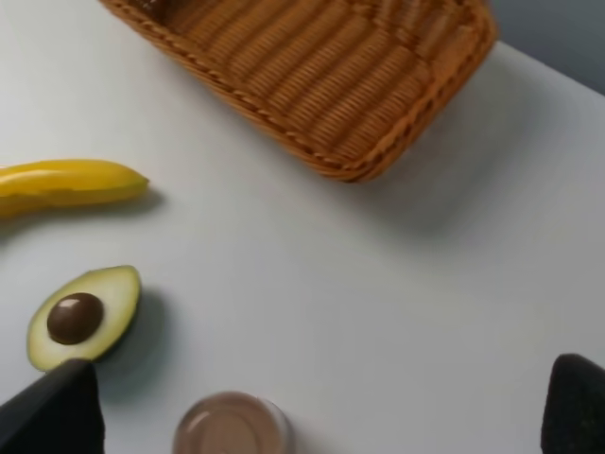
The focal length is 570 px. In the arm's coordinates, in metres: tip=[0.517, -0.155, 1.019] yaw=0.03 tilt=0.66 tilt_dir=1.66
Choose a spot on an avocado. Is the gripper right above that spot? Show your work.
Avocado: pixel (80, 322)
Where the gripper would land: (327, 382)
Gap right in the picture ~ -0.165 m
Gap up in the picture ~ 0.041 m
Picture right, in the arm's axes = (cos(yaw), sin(yaw)) = (cos(0.03), sin(0.03)) = (1.000, 0.030)
Picture up, in the arm's axes = (-sin(yaw), cos(yaw)) = (-0.030, 1.000)
Move = gap right * picture right + gap up * picture up = -0.165 * (1.000, 0.030) + 0.041 * (-0.030, 1.000) = (-0.166, 0.036) m
New position = tip + move = (0.517, -0.155) + (-0.166, 0.036) = (0.351, -0.119) m
Distance to move = sqrt((-0.166)**2 + 0.036**2) = 0.170 m
Lined up (within 0.02 m)? 0.170 >= 0.02, so no
